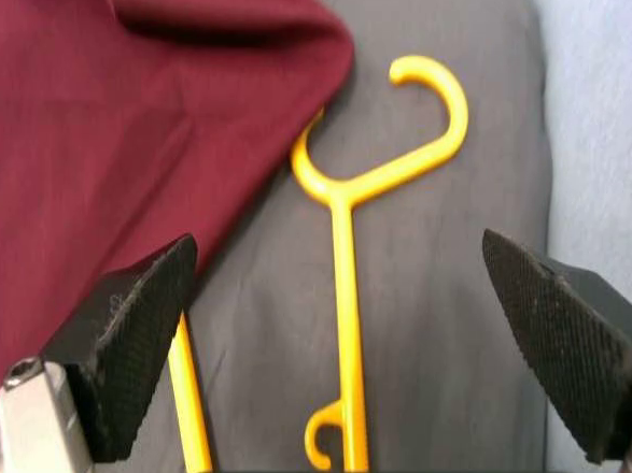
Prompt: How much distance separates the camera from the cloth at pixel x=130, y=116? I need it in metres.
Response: About 0.206 metres.

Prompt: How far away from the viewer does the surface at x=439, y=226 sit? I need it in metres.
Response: It's 0.210 metres away.

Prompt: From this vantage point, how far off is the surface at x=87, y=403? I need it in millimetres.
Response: About 67 millimetres.

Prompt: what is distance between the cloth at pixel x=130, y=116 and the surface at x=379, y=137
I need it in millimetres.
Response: roughly 152 millimetres

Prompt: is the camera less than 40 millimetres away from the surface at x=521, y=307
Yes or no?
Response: No.

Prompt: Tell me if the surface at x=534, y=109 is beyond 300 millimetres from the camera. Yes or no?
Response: No.

